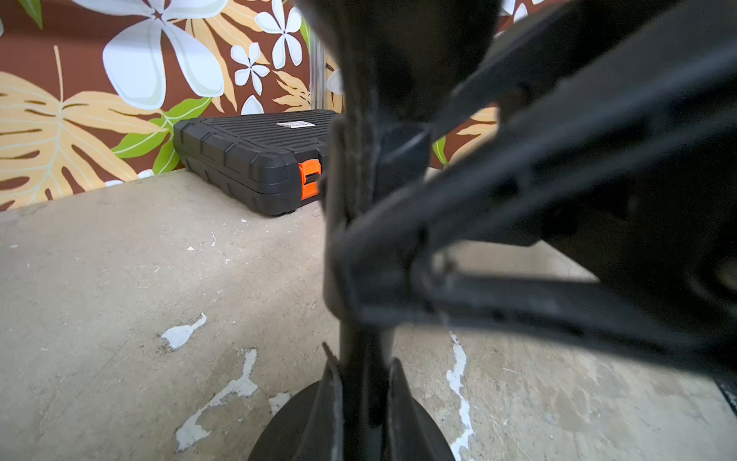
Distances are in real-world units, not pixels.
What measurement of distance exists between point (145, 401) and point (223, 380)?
4.4 centimetres

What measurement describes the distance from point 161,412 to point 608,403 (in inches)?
11.87

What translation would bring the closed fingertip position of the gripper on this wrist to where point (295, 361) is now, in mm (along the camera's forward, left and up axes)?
(94, 52, -42)

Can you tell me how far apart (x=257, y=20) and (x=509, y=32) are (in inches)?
26.08

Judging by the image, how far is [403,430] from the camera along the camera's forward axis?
2.49 inches

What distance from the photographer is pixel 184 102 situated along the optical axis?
1.574ft

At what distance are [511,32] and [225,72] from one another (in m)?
0.613

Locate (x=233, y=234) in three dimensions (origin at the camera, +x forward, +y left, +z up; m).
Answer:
(0.313, 0.160, -0.008)

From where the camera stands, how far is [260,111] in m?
0.624

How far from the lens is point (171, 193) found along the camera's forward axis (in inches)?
15.16

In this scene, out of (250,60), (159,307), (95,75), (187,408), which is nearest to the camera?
(187,408)

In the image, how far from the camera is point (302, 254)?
0.962 feet

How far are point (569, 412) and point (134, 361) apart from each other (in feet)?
0.994

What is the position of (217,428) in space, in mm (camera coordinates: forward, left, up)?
(152, 87, -111)

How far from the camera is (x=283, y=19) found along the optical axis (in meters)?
0.609

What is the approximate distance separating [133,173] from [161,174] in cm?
5.4

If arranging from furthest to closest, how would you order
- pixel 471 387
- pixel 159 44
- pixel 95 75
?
1. pixel 159 44
2. pixel 95 75
3. pixel 471 387

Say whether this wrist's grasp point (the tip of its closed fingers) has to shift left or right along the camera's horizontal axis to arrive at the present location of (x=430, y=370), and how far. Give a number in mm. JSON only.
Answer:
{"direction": "right", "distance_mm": 48}

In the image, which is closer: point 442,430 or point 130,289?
point 442,430

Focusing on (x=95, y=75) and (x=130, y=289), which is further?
(x=95, y=75)

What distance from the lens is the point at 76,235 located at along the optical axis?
284 mm

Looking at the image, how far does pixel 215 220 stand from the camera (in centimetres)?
33.5

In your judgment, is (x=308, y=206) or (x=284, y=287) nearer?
(x=284, y=287)

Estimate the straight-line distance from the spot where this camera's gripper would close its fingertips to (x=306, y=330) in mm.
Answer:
130

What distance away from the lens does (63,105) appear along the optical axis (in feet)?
1.165

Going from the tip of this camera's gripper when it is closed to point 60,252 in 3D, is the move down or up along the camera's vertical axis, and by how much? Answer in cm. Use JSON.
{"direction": "up", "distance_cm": 2.6}

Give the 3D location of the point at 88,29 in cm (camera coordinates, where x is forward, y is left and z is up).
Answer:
(35.3, 38.1, 25.4)
